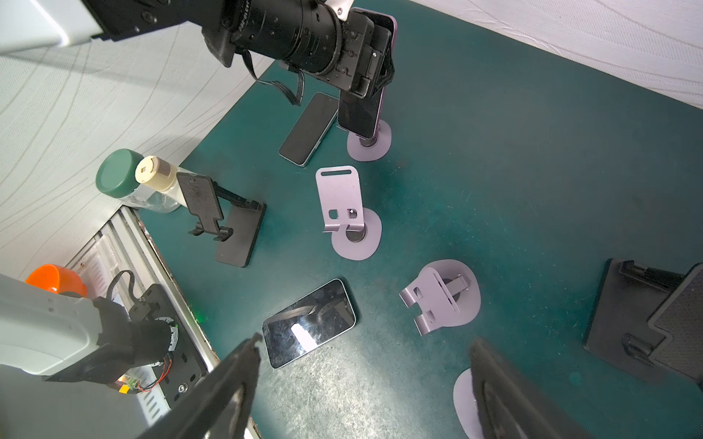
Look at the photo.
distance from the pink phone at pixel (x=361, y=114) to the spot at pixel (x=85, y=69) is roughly 46.9 centimetres
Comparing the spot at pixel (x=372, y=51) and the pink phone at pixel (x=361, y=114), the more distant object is the pink phone at pixel (x=361, y=114).
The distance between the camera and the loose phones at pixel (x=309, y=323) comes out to 37.1 centimetres.
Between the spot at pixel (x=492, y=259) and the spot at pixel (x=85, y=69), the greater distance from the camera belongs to the spot at pixel (x=85, y=69).
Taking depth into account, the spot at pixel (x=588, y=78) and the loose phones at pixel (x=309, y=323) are 56.3 centimetres apart.
